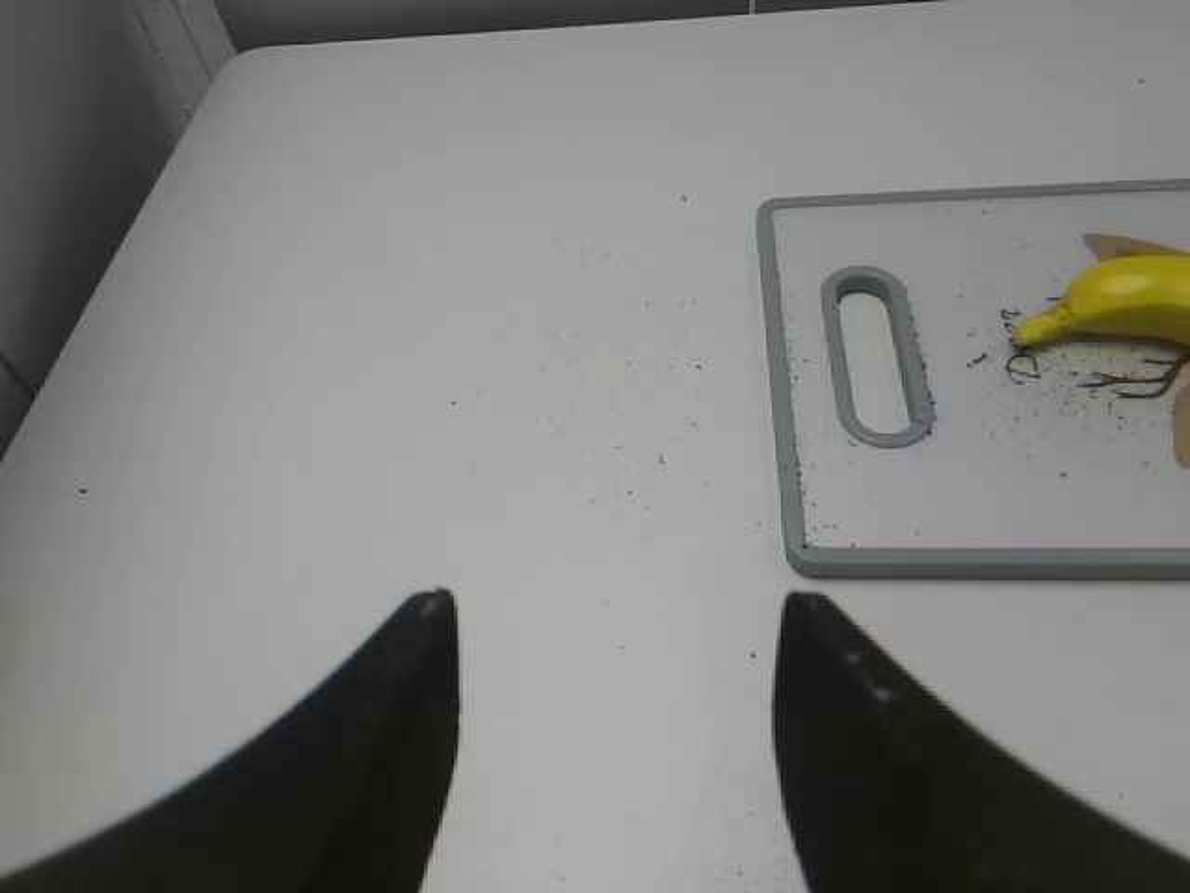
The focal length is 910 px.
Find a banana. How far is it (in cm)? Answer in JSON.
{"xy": [1129, 296], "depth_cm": 40.1}
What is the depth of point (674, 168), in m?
0.536
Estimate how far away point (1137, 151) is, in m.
0.502
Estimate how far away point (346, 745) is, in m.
0.081
